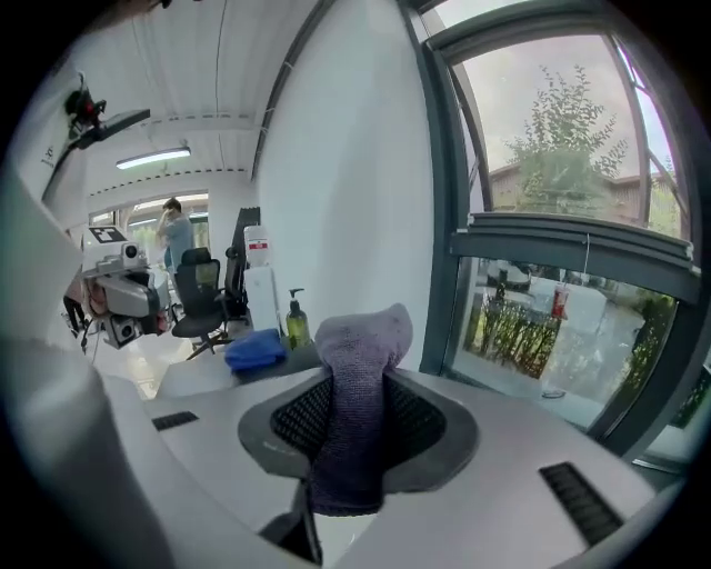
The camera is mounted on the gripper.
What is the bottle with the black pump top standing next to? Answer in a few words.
A folded blue cloth
Give me the depth of the spot at x=366, y=385. Report lengths in centimeters.
9.4
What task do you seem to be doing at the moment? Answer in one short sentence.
I seem to be handling a purple cloth with my gripper, perhaps to wipe or tidy up.
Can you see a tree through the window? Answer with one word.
Yes
Check whether the distance from the camera to the purple cloth at x=357, y=422 exceeds 5 centimeters. Answer yes or no.
Yes.
Need depth of the spot at x=250, y=323 from the camera. Report lengths in centimeters.
202.3
What distance is there between the spot at x=364, y=423 and the spot at x=297, y=330 in centimeters?
38.7
